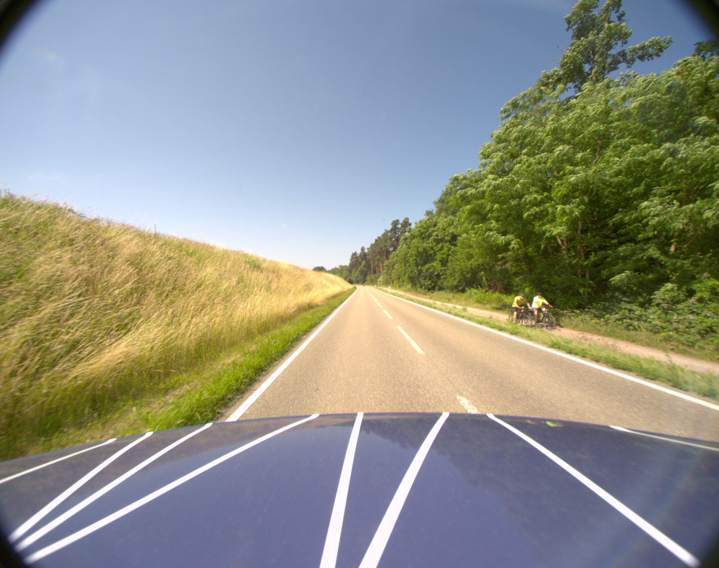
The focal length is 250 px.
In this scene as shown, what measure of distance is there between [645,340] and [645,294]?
300 centimetres

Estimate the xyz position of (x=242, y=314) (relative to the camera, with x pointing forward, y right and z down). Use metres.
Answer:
(9.25, -4.35, 1.02)

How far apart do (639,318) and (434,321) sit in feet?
25.6

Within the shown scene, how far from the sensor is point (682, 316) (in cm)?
927

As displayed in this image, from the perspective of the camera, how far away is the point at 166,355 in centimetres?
477

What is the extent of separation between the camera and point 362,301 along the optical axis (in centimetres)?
2501

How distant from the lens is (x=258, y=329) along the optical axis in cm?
890

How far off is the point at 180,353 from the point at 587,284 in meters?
16.7

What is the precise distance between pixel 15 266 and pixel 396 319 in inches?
450

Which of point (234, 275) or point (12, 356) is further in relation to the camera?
point (234, 275)

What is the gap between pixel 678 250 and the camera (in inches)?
408

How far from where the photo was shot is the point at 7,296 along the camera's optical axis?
454 cm

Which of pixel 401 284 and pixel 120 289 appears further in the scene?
pixel 401 284

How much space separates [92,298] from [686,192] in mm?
19756

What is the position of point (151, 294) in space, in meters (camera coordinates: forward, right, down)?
(7.23, -5.99, 0.22)

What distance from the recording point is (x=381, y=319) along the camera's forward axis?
39.5 feet

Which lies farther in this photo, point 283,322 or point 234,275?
point 234,275

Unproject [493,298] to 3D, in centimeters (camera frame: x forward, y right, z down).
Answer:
(2480, 1307, 117)

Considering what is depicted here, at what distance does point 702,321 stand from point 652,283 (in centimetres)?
222

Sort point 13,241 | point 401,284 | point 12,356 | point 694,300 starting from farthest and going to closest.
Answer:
1. point 401,284
2. point 694,300
3. point 13,241
4. point 12,356

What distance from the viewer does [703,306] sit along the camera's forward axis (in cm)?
915

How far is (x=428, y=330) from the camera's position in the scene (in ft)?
29.3

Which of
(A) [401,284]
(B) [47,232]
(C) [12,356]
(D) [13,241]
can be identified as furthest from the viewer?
(A) [401,284]
